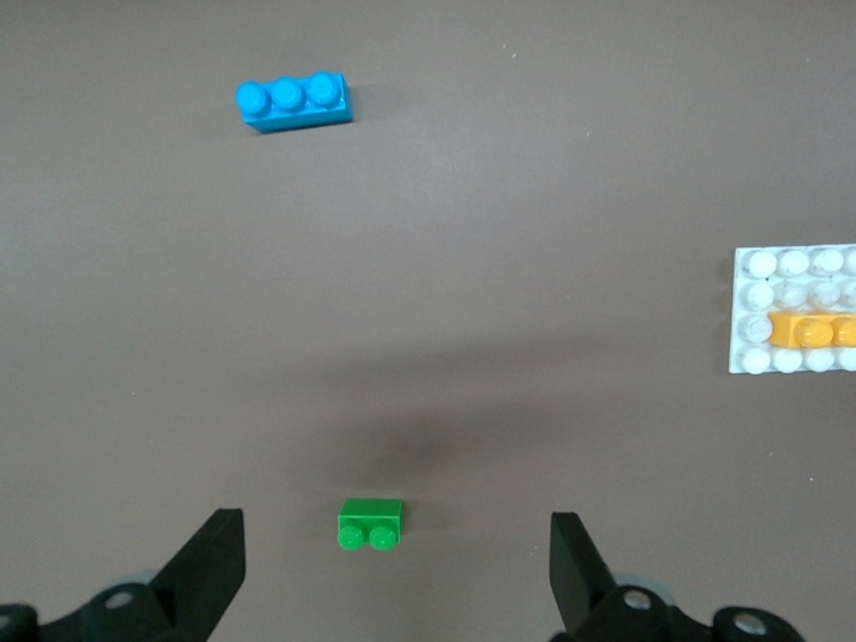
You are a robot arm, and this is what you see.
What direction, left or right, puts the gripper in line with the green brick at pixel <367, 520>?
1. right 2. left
2
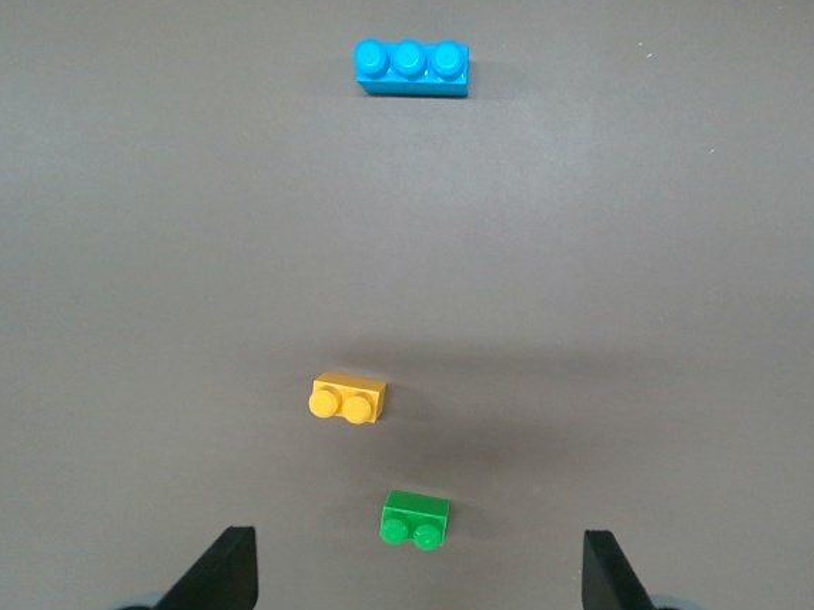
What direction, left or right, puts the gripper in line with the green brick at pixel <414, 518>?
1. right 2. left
2
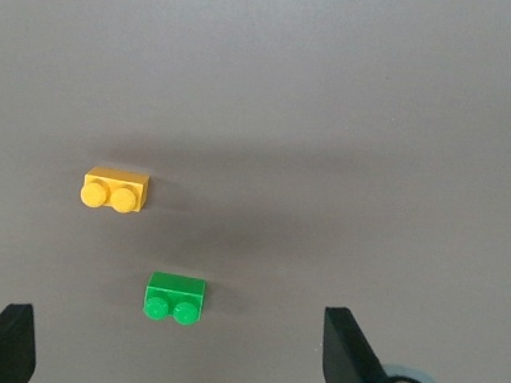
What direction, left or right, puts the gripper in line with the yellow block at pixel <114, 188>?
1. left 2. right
1
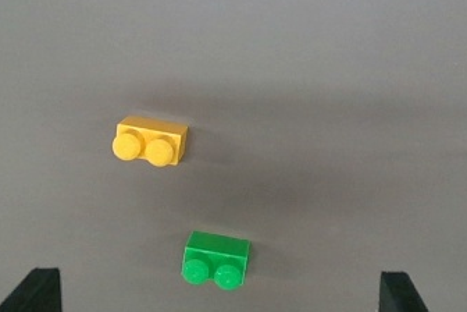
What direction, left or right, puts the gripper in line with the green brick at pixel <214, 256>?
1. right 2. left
2
